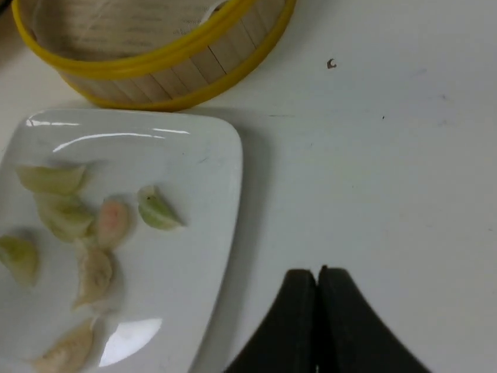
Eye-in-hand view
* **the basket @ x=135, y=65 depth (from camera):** 42.7 centimetres.
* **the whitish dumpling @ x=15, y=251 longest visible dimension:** 4.6 centimetres.
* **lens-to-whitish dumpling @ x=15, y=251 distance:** 44.3 centimetres.
